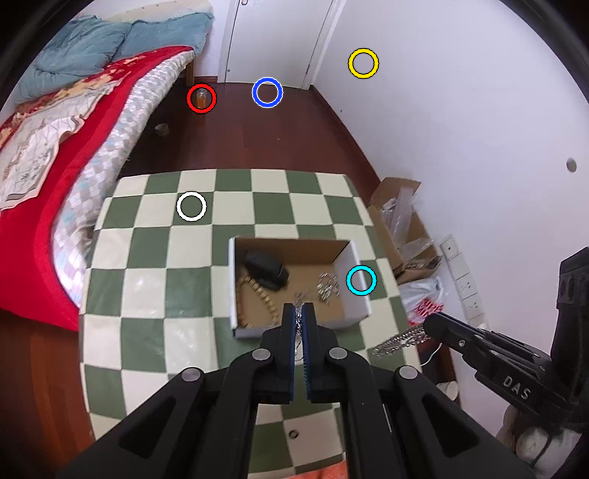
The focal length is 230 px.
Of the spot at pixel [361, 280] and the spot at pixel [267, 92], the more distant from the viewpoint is the spot at pixel [267, 92].
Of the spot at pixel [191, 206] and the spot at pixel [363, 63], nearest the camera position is the spot at pixel [191, 206].
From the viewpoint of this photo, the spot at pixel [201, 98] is 1202 mm away.
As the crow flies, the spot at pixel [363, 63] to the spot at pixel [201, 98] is 1157 mm.
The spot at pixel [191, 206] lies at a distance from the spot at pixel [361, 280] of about 318 mm.
